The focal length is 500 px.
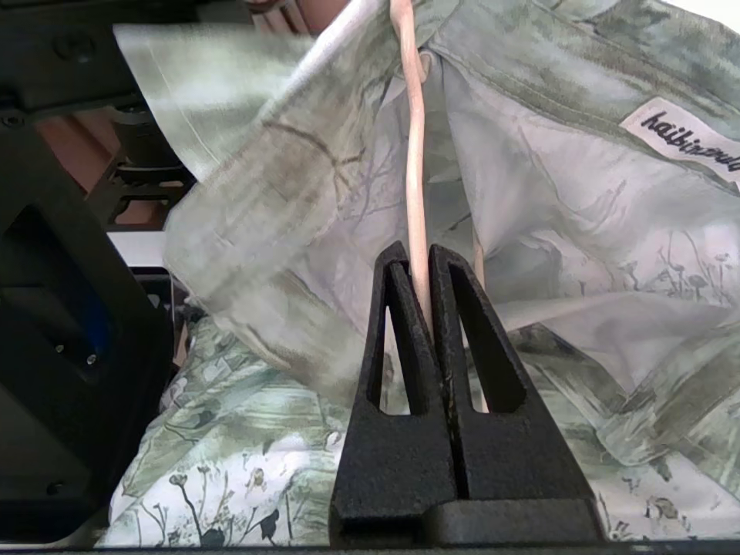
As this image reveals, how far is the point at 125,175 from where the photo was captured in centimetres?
59.8

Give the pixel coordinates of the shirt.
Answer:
(583,307)

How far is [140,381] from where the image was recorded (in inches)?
17.06

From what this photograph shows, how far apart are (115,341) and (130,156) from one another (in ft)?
0.896

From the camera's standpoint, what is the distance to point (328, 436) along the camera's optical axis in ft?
0.971

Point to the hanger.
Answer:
(416, 154)

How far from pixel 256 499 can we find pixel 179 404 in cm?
12.9

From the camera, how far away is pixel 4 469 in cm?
35.6

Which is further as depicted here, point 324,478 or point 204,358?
point 204,358

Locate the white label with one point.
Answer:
(696, 144)

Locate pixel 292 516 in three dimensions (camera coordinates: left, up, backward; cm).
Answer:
(4.2, -12.8, -26.6)

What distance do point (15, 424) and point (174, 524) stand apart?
121 millimetres

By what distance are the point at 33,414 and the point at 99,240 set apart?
13.0cm

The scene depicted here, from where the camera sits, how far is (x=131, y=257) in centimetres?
50.7

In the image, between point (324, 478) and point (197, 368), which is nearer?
point (324, 478)

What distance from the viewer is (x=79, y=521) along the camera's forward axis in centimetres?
36.3

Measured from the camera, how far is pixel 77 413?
13.95 inches

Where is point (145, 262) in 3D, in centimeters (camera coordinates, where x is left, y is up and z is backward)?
(22.4, 1.5, -49.9)

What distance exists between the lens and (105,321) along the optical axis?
395mm
